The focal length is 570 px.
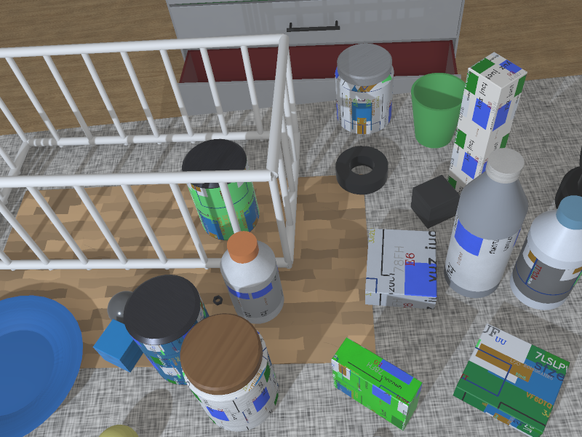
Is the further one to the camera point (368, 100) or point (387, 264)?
point (368, 100)

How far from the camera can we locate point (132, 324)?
1.748 ft

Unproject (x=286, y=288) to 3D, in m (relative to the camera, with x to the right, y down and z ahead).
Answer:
(-0.005, 0.081, 0.665)

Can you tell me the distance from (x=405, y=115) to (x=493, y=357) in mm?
377

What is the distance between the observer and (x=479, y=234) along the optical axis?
1.790 feet

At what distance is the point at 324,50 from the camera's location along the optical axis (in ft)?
5.921

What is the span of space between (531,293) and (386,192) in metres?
0.216

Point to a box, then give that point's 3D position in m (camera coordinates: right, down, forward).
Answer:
[401,269], at (0.122, 0.056, 0.632)

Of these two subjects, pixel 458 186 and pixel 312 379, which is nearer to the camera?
pixel 312 379

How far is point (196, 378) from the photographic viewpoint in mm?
491

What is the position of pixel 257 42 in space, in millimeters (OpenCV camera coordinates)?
(-39, -206, 673)

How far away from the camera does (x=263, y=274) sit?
57.7 centimetres

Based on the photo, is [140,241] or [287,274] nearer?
[287,274]

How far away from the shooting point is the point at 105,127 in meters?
0.859

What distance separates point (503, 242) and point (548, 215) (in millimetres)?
52

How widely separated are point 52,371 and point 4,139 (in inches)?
16.13

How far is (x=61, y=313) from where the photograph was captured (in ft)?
2.153

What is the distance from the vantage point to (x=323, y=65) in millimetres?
1851
